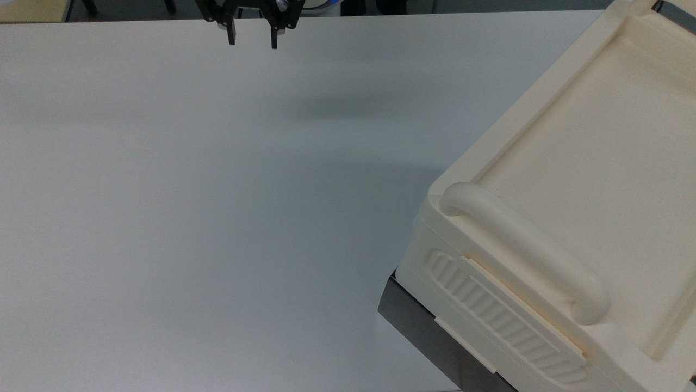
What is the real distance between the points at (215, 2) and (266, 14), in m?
0.074
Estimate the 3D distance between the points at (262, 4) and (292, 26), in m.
0.053
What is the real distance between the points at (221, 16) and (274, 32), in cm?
7.0
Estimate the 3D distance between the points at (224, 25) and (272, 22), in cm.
6.4
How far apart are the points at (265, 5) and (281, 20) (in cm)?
4.0
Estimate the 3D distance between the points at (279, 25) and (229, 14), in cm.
6.5
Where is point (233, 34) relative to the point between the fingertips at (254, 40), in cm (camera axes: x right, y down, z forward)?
-2.4, -0.2, -1.9
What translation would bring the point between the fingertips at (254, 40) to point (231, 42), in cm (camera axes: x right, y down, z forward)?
-2.9, 0.7, -1.1
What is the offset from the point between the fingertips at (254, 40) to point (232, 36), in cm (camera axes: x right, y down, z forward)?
-2.6, 0.0, -2.0
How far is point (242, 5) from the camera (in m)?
0.604
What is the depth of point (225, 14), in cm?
61.1
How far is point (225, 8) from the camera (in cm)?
60.1
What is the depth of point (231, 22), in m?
0.645
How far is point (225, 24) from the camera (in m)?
0.630
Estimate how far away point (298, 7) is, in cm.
60.5
